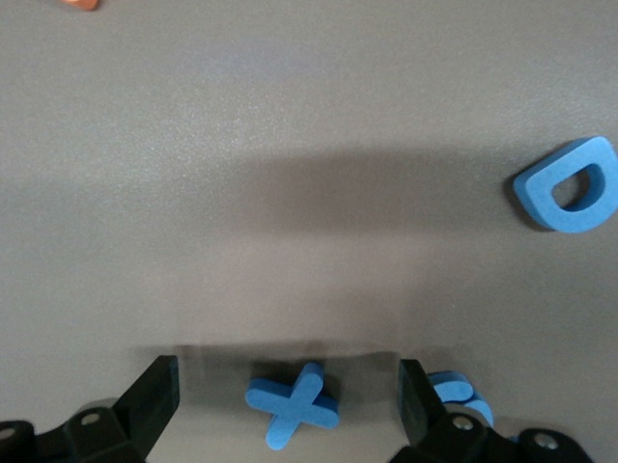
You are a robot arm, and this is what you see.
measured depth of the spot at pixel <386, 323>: 6.1 inches
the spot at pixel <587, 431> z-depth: 6.3 inches
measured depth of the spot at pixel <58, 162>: 5.8 inches
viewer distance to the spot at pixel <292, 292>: 6.1 inches
